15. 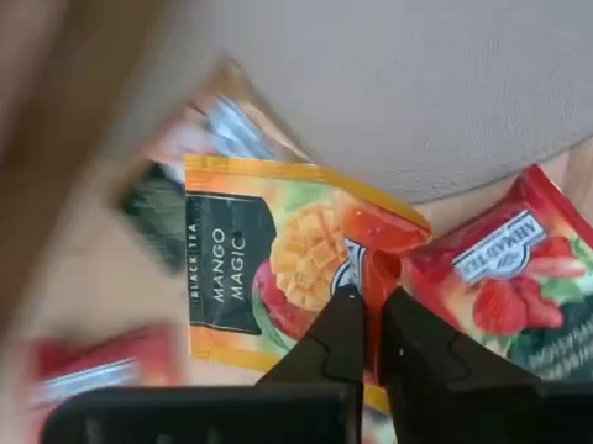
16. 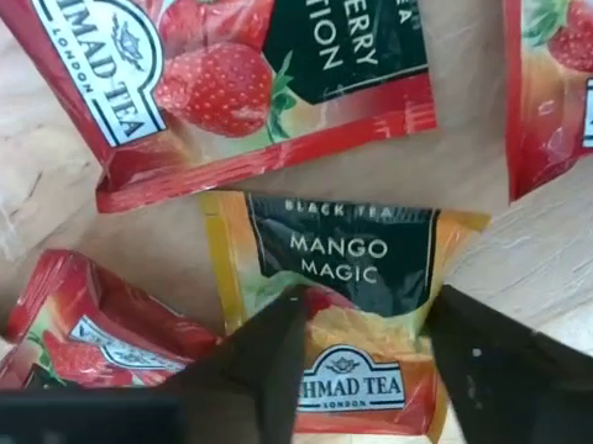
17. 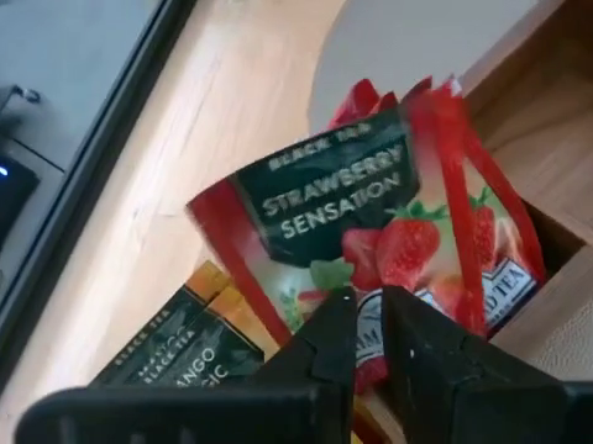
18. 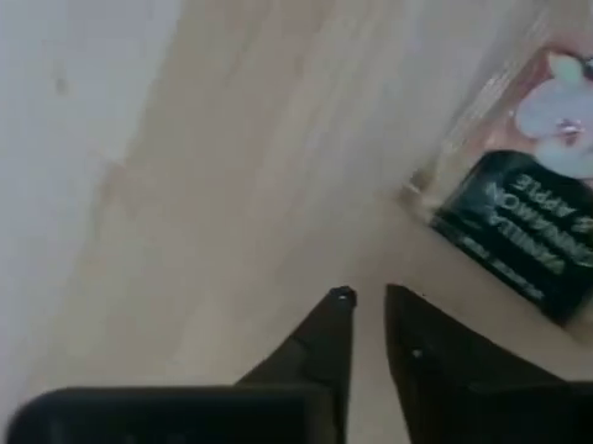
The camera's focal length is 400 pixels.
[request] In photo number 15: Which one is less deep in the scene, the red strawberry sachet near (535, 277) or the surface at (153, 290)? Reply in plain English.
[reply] In the depth comparison of the red strawberry sachet near (535, 277) and the surface at (153, 290), the closer one is the red strawberry sachet near (535, 277).
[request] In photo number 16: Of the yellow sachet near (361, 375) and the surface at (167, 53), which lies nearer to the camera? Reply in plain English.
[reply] In the depth comparison of the yellow sachet near (361, 375) and the surface at (167, 53), the closer one is the surface at (167, 53).
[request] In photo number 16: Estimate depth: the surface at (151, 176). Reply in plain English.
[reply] The depth of the surface at (151, 176) is 8.6cm.
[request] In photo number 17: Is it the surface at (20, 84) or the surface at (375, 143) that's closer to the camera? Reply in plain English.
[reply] Between the surface at (20, 84) and the surface at (375, 143), the one more in the foreground is the surface at (375, 143).
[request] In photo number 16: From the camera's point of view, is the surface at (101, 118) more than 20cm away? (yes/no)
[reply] No
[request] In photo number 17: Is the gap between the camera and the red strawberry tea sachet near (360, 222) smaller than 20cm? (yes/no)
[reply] Yes
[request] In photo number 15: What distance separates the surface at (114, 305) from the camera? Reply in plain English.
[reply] From the look of it, the surface at (114, 305) is 17.8cm from the camera.
